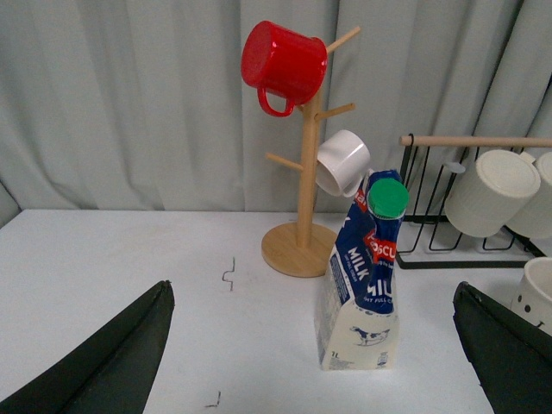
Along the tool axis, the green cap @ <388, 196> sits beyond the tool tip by 16 centimeters.
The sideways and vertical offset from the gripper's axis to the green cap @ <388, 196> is 8 centimeters to the right and 5 centimeters down.
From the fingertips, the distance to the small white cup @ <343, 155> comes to 38 centimeters.
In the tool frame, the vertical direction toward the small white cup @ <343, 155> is down.
